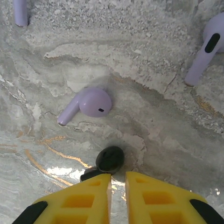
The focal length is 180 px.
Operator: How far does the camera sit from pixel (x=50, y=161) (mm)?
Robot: Around 114 mm.
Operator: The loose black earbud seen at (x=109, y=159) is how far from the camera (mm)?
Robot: Around 90 mm.
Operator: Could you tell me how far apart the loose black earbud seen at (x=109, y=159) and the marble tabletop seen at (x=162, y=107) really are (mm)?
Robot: Around 37 mm.
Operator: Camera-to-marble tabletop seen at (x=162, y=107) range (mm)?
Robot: Around 93 mm.
